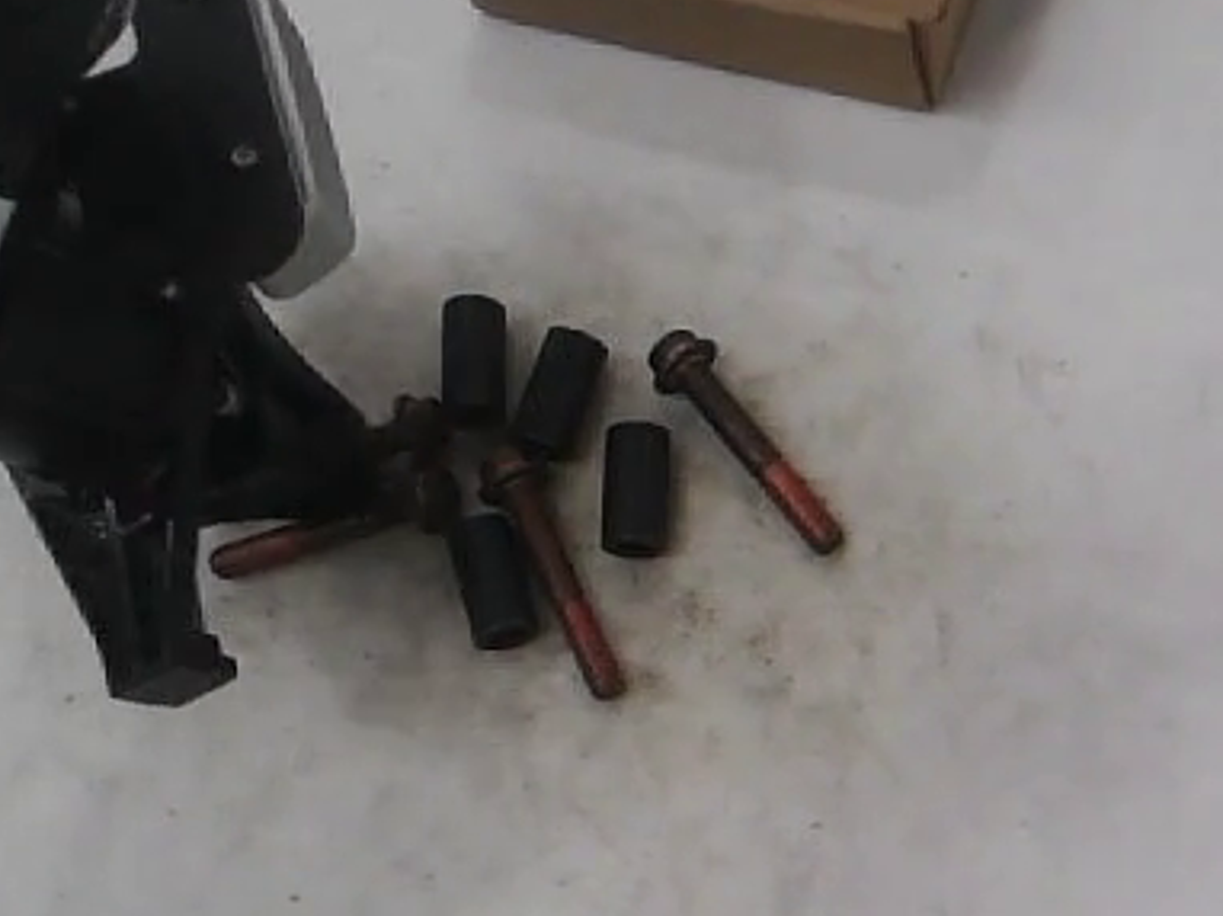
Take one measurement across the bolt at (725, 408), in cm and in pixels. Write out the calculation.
True size ≈ 7.2 cm
Edges: (660, 341), (844, 529)
Size in the image = √((844 − 660)² + (529 − 341)²) = 263 px
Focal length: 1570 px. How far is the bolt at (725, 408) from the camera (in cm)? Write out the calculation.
Distance = focal length × true size / size in the image = 1570 × 7.2 / 263 = 43.0 cm
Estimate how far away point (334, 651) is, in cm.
43.7
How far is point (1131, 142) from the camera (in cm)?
42.8
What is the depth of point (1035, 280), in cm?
42.4
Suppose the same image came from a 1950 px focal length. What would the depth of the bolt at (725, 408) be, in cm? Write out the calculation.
Distance = focal length × true size / size in the image = 1950 × 7.2 / 263 = 53.4 cm
